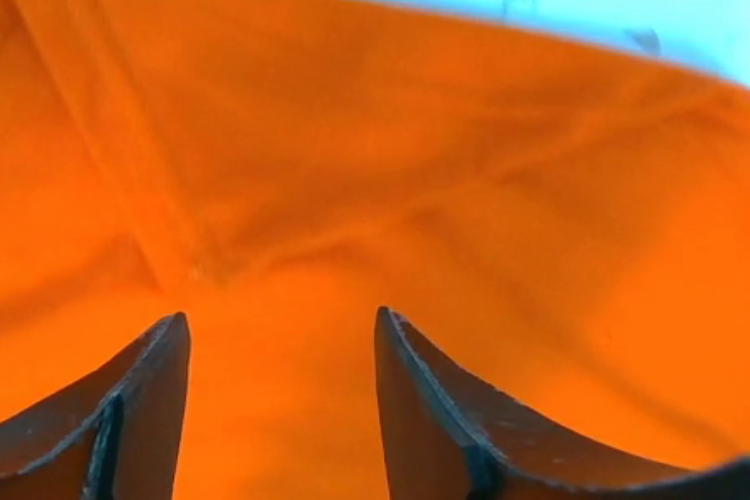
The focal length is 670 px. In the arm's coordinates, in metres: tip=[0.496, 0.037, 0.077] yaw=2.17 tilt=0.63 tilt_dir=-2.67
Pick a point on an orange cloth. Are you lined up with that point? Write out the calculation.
Orange cloth: at (104, 148)
Spot straight below the gripper: (261, 259)
Error right in the image ≈ -0.045 m
Error up in the image ≈ 0.035 m
Image right, in the arm's axes = (cos(yaw), sin(yaw)) = (cos(2.17), sin(2.17)) = (-0.564, 0.826)
Image up, in the arm's axes = (-sin(yaw), cos(yaw)) = (-0.826, -0.564)
Move = error right * image right + error up * image up = -0.045 * (-0.564, 0.826) + 0.035 * (-0.826, -0.564) = (-0.004, -0.057) m
Goal = tip + move = (0.496, 0.037) + (-0.004, -0.057) = (0.492, -0.020) m
Distance to move = sqrt((-0.004)^2 + (-0.057)^2) = 0.057 m
Lined up (within 0.02 m)? 0.057 >= 0.02, so no
